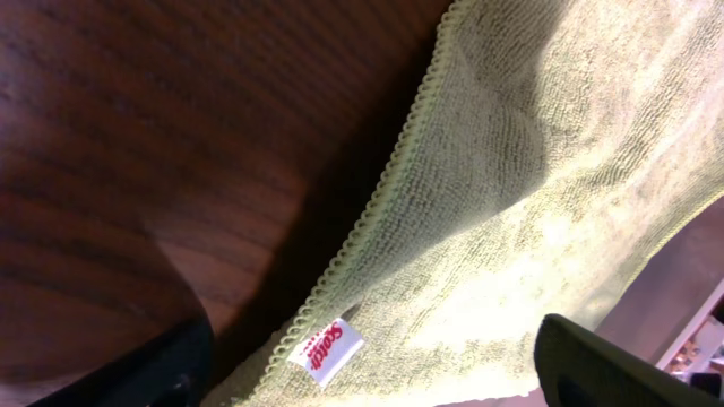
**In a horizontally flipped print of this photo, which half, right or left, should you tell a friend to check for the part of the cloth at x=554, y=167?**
left

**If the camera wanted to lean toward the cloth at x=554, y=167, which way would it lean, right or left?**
right

